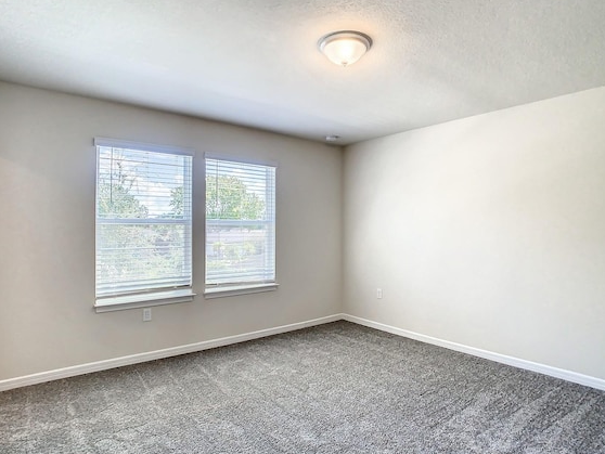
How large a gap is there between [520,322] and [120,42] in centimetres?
399

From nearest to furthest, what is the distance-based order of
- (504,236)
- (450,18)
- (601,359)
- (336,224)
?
(450,18) → (601,359) → (504,236) → (336,224)

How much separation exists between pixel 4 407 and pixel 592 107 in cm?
512

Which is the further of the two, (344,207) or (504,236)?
(344,207)

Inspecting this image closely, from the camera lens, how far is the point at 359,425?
237 centimetres

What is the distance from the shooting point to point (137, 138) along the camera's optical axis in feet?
11.7

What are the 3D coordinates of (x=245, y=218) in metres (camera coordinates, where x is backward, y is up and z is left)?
(-4.30, 0.10, 0.67)

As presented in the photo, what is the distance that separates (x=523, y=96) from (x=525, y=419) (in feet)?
8.65

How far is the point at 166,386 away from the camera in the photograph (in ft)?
9.83

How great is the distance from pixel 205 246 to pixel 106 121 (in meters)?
1.52

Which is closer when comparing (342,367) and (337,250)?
(342,367)

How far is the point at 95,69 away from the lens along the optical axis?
2.76 m

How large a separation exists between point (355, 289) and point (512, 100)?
2950mm

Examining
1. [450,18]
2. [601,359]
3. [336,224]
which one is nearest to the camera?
[450,18]

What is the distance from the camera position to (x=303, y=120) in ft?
13.2

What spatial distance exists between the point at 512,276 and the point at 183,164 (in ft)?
11.5

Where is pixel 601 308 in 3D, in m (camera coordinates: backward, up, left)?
(-2.93, -0.67, -2.46)

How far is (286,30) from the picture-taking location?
2.21 metres

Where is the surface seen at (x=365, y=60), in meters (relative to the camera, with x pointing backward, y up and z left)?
(-2.58, 1.17, -0.45)

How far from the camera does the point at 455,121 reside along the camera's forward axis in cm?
394

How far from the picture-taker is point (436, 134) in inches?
163

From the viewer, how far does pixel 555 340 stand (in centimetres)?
318

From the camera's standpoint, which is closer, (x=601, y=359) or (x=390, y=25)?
(x=390, y=25)
